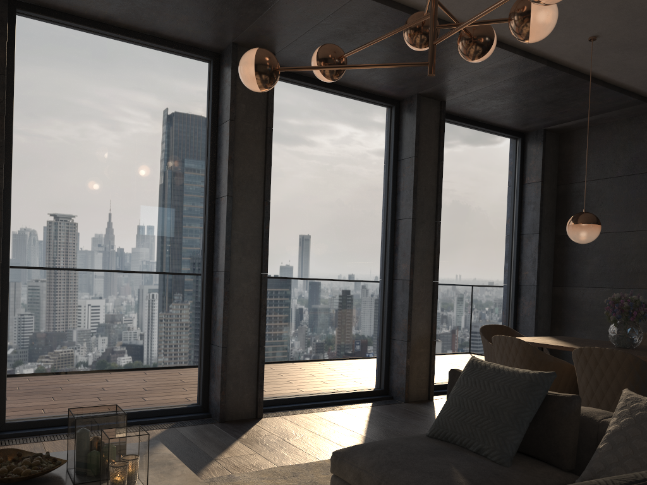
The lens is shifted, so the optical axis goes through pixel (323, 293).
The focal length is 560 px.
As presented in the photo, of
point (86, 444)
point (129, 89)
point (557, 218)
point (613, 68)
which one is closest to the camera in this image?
point (86, 444)

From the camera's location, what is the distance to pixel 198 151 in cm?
457

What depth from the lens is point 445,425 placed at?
2.75m

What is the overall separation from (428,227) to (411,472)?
3.58 metres

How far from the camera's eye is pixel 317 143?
516cm

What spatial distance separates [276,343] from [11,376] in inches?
82.2

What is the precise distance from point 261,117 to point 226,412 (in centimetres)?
241

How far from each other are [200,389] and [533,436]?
113 inches

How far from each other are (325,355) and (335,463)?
8.62ft

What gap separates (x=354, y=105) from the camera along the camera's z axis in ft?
17.6

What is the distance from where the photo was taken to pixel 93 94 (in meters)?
4.13

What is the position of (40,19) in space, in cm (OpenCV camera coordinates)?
(-200, -193, 393)

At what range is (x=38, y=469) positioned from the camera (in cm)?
221

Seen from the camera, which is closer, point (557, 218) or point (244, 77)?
point (244, 77)

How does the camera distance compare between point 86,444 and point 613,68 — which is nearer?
point 86,444

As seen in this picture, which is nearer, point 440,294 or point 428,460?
point 428,460

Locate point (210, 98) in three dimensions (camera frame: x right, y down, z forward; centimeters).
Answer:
(-93, -160, 459)

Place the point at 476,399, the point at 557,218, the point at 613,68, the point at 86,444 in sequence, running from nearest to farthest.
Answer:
the point at 86,444
the point at 476,399
the point at 613,68
the point at 557,218

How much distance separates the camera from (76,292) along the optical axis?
412 centimetres

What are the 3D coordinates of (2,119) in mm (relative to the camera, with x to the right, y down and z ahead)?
(-2058, -1115, 3575)

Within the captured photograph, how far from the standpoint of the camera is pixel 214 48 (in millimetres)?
4522

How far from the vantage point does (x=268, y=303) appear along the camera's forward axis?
496 centimetres

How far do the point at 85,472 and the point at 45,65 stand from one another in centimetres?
309
